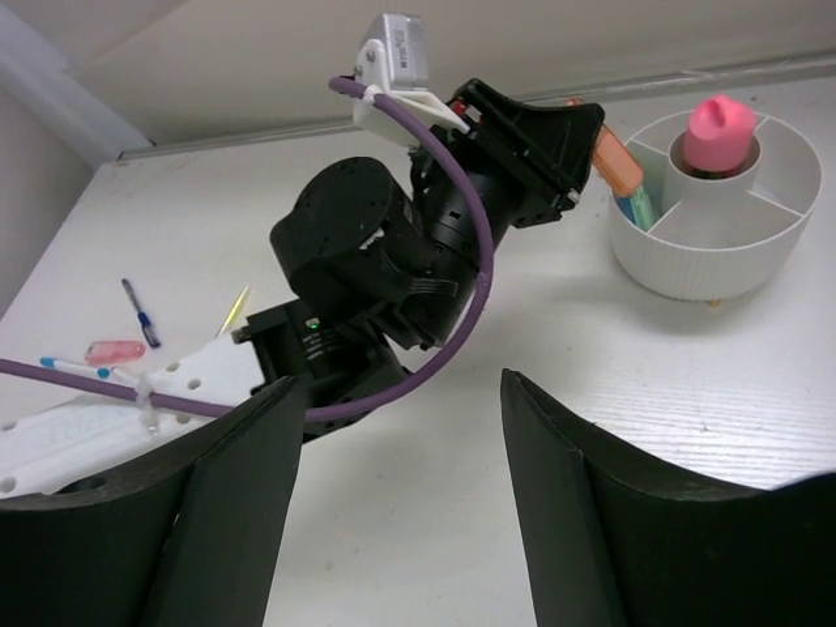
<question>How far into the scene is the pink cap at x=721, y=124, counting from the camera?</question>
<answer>about 344 millimeters</answer>
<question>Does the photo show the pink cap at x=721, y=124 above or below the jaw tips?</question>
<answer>above</answer>
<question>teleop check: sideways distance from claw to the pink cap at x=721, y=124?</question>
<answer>209 millimeters right</answer>
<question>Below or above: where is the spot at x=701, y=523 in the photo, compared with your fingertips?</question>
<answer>below</answer>
